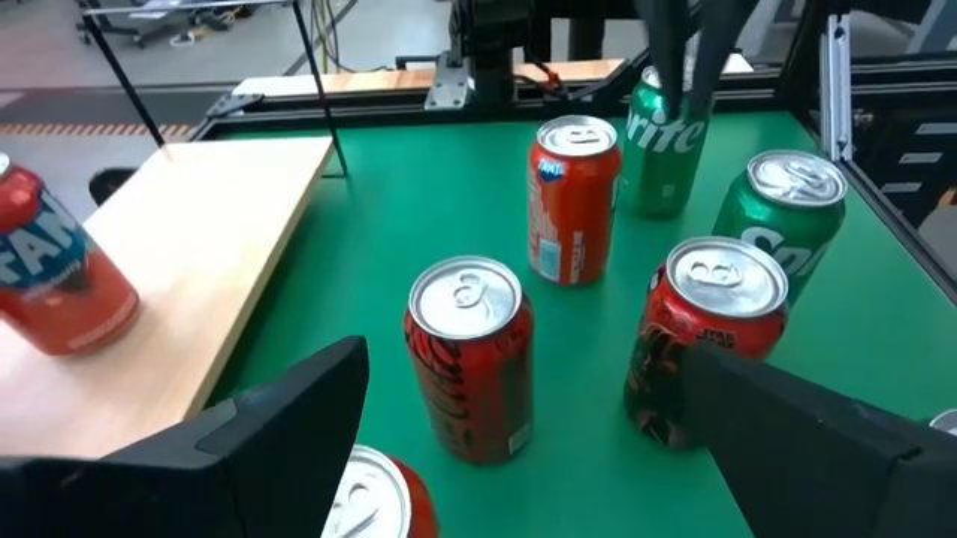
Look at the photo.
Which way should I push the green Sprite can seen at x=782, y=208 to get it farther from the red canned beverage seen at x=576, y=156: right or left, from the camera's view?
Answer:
right
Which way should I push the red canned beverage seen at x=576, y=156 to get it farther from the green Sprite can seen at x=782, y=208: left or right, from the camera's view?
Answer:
left
